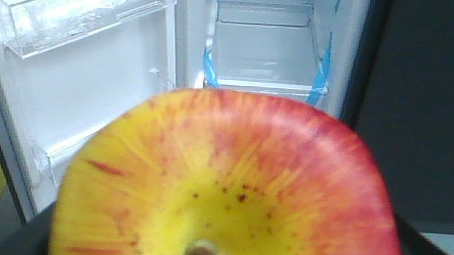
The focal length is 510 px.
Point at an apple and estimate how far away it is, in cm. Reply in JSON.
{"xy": [224, 232], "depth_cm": 9.1}
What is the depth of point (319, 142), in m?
0.096
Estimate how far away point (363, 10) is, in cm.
103.0
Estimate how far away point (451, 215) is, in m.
1.296
